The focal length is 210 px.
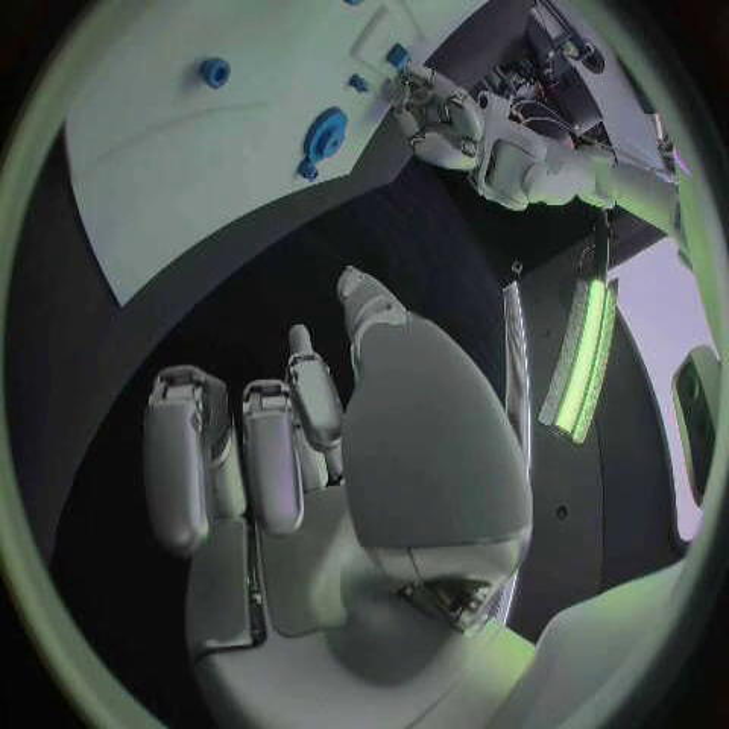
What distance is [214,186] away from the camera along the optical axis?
126 mm

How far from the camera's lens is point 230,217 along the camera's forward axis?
0.574ft

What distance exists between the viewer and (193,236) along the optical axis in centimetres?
14.4

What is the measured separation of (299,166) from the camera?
20.5 cm

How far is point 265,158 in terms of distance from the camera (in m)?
0.152
